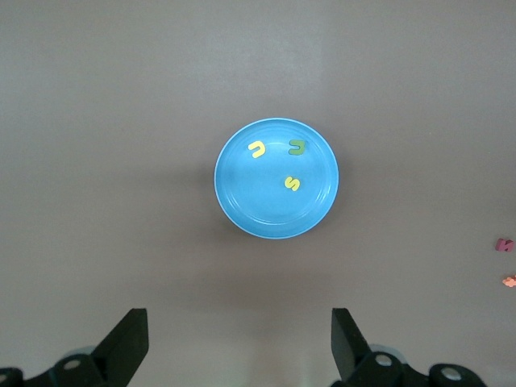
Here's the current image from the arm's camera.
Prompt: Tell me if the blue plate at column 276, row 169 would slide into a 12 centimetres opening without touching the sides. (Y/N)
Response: N

